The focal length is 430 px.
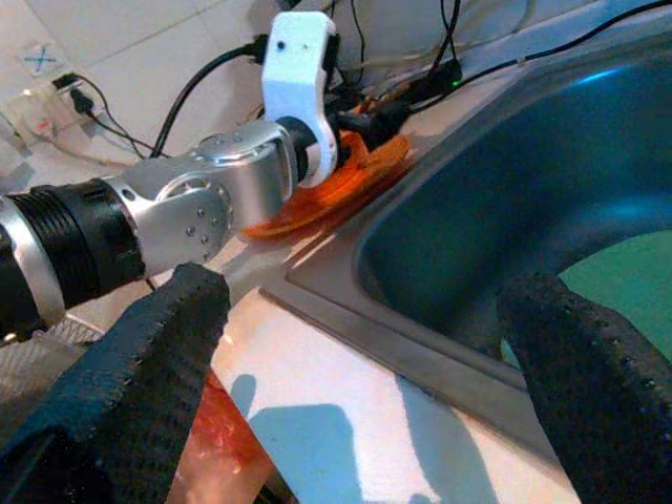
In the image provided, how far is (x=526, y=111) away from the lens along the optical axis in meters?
0.428

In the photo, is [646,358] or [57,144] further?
[57,144]

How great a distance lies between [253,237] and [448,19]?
404 mm

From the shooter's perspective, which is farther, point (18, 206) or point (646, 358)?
point (18, 206)

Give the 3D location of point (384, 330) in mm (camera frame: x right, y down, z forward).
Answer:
(28, 46, 232)

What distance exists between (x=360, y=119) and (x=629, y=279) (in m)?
0.273

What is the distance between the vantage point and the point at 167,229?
21.3 centimetres

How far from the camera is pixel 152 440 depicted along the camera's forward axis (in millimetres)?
67

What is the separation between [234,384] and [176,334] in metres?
0.210

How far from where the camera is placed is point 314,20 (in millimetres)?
273

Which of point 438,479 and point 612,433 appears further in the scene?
point 438,479

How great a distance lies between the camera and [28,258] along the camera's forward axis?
17.4 cm

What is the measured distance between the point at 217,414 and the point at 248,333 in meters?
0.283

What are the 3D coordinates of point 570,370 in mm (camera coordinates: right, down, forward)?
(43, 23, 76)

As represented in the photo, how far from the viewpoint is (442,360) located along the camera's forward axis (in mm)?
190

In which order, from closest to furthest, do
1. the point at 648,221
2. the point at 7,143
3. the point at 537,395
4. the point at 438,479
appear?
1. the point at 537,395
2. the point at 438,479
3. the point at 648,221
4. the point at 7,143

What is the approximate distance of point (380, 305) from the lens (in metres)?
0.270

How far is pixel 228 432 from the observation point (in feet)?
1.764

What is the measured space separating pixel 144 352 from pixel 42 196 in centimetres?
16.9

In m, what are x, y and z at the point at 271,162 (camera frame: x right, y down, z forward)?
(-0.038, -0.051, 0.257)

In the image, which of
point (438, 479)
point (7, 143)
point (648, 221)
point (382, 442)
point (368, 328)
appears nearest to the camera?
point (438, 479)

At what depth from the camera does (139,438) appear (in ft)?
0.208

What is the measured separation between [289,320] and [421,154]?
249 millimetres
